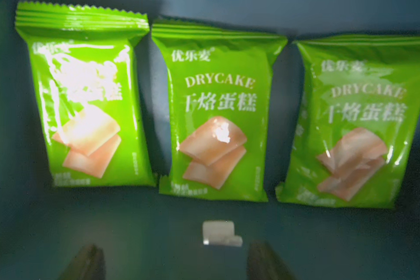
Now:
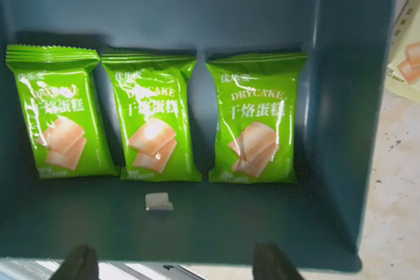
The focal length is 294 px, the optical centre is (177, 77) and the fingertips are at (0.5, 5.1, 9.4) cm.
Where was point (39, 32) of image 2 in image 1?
out of view
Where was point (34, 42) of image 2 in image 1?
[58, 0]
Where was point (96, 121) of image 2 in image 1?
[137, 114]
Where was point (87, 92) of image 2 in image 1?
[129, 75]
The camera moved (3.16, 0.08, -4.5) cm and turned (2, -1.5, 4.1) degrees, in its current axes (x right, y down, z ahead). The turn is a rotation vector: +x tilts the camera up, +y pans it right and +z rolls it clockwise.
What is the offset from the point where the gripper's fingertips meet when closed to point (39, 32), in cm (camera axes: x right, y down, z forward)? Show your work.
Same point in image 1: out of view, so can't triangulate
Depth by eye ≈ 20.9 cm
Right of the camera ≈ -9.8 cm
Down from the camera ≈ -3.0 cm
From the fingertips = (right, down, depth) − fingertips = (-9.8, -3.0, 20.9) − (0.5, 5.1, 9.4) = (-10.3, -8.1, 11.5) cm
Between the fingers? no
